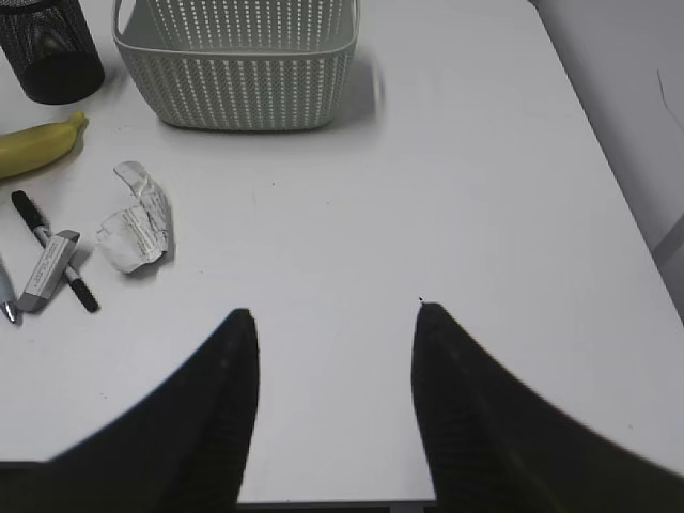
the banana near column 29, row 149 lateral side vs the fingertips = left
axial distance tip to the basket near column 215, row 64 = 0.337 m
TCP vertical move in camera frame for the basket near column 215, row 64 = up
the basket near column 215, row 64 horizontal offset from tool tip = left 0.091 m
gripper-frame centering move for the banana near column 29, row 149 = left 0.248 m, down 0.041 m
